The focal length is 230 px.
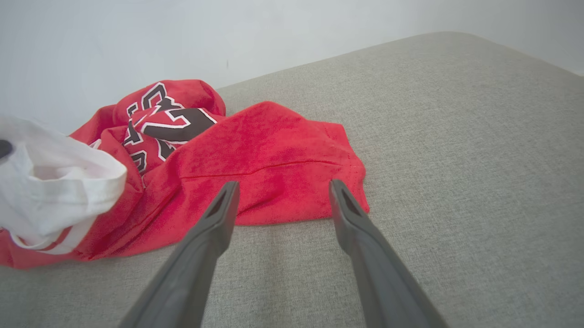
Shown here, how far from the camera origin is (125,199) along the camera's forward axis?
17.2 centimetres

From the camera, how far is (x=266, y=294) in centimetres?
14.5

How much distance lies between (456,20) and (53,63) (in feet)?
3.25

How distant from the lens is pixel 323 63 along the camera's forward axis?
0.37m

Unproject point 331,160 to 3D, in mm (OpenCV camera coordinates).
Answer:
(30, -17, 176)

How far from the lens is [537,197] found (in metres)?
0.14

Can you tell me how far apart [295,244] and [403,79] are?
0.24 m

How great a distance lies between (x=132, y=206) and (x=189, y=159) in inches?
2.33

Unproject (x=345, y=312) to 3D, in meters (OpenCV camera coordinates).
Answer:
(0.030, 0.077, 0.130)

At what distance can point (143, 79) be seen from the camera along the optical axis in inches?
22.33

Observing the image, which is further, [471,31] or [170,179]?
[471,31]

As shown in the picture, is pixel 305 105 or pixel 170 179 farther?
pixel 305 105

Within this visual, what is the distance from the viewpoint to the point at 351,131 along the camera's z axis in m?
0.22

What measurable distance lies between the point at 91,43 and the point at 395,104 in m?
0.69

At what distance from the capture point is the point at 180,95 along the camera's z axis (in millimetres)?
224

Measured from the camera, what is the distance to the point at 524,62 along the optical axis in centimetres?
25.5

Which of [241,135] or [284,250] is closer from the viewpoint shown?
[284,250]

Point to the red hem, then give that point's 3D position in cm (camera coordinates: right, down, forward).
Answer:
(284, 184), at (-0.7, 0.3, 17.9)
